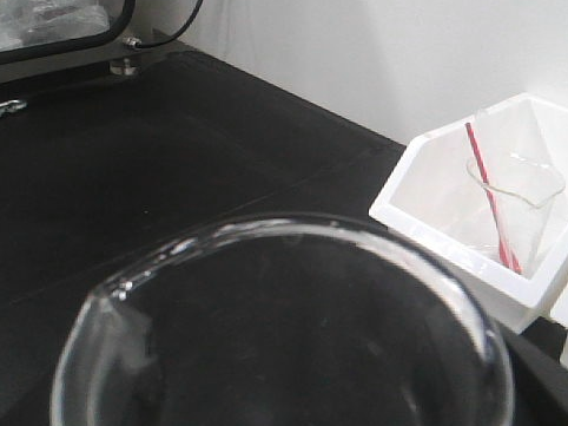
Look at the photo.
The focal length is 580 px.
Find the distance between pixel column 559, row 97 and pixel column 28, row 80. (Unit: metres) 0.695
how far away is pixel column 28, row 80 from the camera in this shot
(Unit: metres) 0.835
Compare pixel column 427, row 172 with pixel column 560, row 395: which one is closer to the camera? pixel column 560, row 395
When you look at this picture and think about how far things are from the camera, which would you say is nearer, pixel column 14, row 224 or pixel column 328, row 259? pixel column 328, row 259
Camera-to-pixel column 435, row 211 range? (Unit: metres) 0.545
